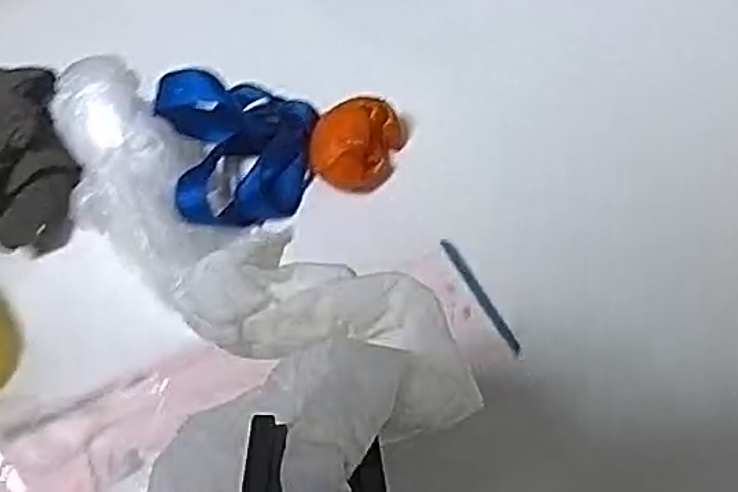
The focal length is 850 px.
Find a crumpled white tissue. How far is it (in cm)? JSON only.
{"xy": [345, 362], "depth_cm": 14.3}
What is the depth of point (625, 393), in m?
0.255
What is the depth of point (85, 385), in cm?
29.8
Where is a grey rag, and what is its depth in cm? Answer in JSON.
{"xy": [15, 183], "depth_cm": 34.2}
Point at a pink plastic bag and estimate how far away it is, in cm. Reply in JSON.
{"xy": [84, 458], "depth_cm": 27.7}
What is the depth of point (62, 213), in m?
0.348
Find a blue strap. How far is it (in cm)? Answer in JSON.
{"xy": [235, 155], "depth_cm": 31.9}
